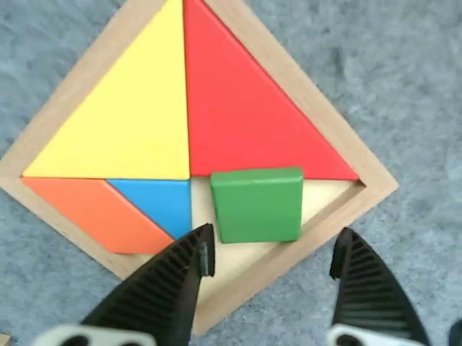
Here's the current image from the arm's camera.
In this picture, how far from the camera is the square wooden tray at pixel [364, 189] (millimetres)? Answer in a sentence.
The estimated depth of the square wooden tray at pixel [364, 189] from the camera is 135 mm.

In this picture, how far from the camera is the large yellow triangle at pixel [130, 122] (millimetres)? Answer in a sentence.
The estimated depth of the large yellow triangle at pixel [130, 122] from the camera is 125 mm.

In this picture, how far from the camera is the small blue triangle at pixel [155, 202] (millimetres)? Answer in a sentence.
The estimated depth of the small blue triangle at pixel [155, 202] from the camera is 137 mm.

